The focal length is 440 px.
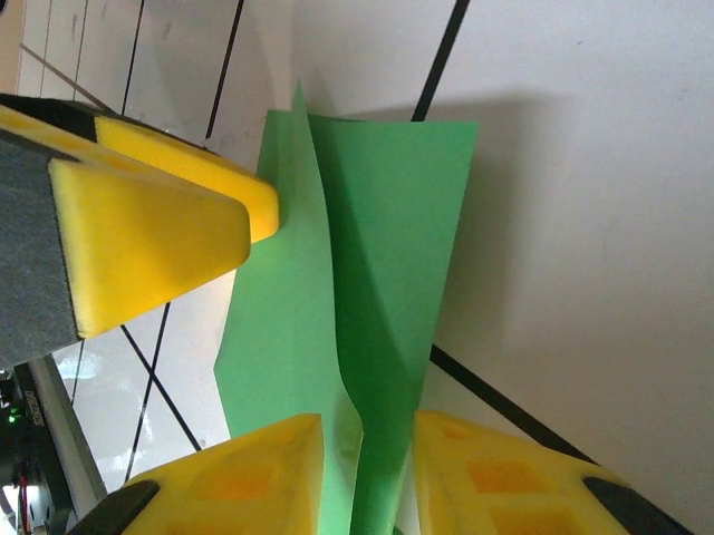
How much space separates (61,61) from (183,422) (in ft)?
1.001

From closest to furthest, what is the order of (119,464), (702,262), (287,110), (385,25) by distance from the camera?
(702,262), (385,25), (287,110), (119,464)

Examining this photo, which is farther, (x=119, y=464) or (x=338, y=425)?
(x=119, y=464)

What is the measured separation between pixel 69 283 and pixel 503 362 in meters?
0.088

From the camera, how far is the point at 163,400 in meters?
0.205

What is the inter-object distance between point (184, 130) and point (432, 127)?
13.8cm

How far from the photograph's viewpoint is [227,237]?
0.101 metres

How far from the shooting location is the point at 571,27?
0.084m

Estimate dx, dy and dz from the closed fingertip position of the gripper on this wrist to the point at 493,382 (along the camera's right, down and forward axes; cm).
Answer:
(2.7, -1.1, 0.1)

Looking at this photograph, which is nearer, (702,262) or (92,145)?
(702,262)

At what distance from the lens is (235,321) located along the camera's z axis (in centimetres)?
16.1

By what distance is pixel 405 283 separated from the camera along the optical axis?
10.3 centimetres

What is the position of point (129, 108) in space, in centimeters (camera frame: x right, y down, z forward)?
(-12.3, -8.9, 23.7)

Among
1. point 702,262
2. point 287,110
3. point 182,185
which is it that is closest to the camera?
point 702,262

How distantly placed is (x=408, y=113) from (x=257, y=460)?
0.281ft

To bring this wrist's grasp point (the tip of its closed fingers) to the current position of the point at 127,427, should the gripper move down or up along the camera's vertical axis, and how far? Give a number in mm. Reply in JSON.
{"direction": "down", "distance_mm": 50}

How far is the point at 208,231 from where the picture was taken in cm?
9.7

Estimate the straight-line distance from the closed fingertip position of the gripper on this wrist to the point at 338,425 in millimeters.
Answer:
27

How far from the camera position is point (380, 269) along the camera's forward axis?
0.354ft

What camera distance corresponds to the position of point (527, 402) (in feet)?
0.293

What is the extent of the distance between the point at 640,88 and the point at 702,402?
0.176 ft

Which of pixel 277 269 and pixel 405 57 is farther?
pixel 277 269

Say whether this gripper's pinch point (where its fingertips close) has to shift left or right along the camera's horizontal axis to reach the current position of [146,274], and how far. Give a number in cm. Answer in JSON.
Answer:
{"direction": "left", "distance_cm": 4.5}

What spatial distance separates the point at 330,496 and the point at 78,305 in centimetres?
8.0

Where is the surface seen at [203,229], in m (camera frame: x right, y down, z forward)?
(-0.034, -0.009, 0.097)

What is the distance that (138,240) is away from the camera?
8.7cm

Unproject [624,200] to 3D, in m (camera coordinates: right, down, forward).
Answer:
(0.048, -0.013, 0.078)
